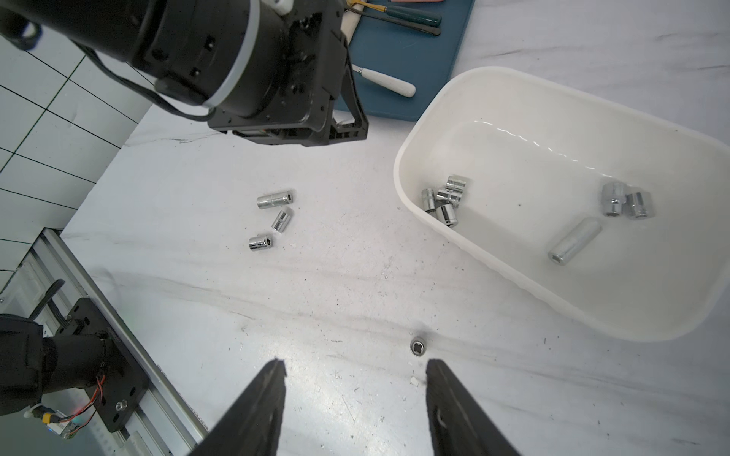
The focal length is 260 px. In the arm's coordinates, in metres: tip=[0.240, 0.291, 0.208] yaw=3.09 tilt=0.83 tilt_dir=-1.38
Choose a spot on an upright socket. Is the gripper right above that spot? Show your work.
Upright socket: pixel (417, 347)
Going straight down, the gripper lands at: (402, 341)
Gap right in the picture ≈ 0.016 m
Gap up in the picture ≈ -0.003 m
Picture right, in the arm's axes = (cos(yaw), sin(yaw)) = (cos(3.09), sin(3.09)) = (-0.999, 0.052)
Picture up, in the arm's axes = (-sin(yaw), cos(yaw)) = (-0.052, -0.999)
Move = gap right · picture right + gap up · picture up = 0.016 · (-0.999, 0.052) + (-0.003) · (-0.052, -0.999) = (-0.016, 0.004) m
Goal = tip + move = (0.240, 0.291) + (-0.016, 0.004) = (0.224, 0.295) m
Length of the move = √((-0.016)² + 0.004²) = 0.016 m
Lined up (within 0.02 m)? 0.016 < 0.02, so yes
